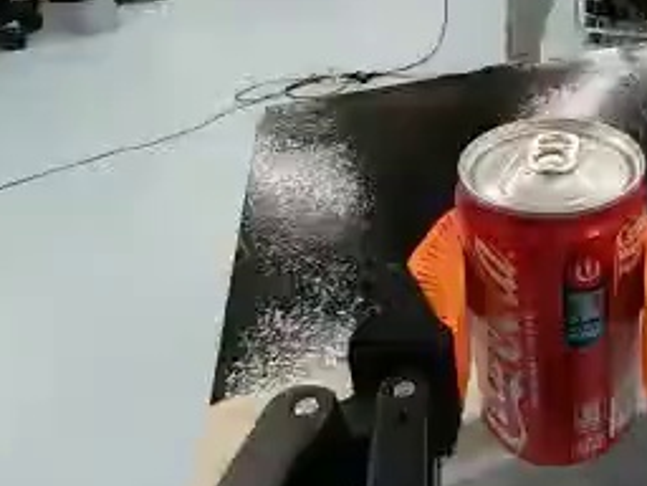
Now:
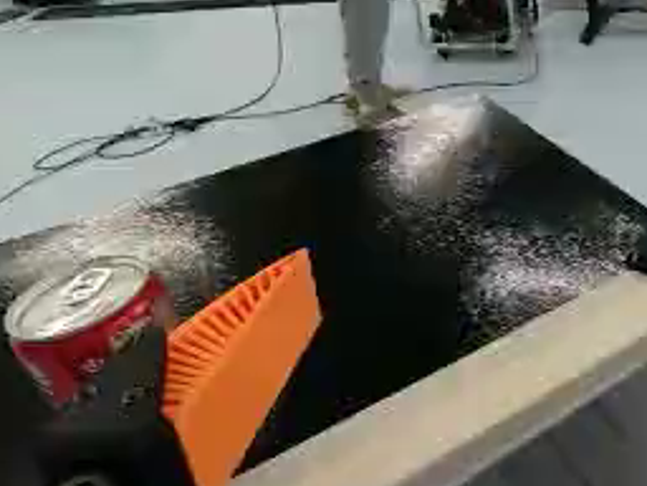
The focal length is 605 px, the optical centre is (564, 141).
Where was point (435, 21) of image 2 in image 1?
[591, 6]
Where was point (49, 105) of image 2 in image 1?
[247, 48]
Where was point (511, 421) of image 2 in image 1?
out of view
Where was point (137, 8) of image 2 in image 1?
out of view
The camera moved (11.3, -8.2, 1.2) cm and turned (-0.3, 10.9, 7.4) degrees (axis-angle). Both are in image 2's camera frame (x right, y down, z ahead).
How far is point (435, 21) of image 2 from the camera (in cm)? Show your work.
Same point in image 1: (591, 6)
Lens distortion: small
Corrected for the turn = (591, 6) rotated by (0.3, -10.9, -7.4) degrees = (457, 6)
Shift in x = 457 - 435 = 22 px
Pixels from centre = 457 - 564 = -107 px
Depth = (focal length × move right - pixels from centre × move ahead) / shift = (605 × 11.3 - (-107) × 1.2) / 22 = (6836.5 - (-128.4)) / 22 = 6964.9 / 22 = 316.6 cm
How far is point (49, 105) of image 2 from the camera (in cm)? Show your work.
Same point in image 1: (247, 48)
Lens distortion: too large to triangulate
Estimated depth ≈ 282.3 cm
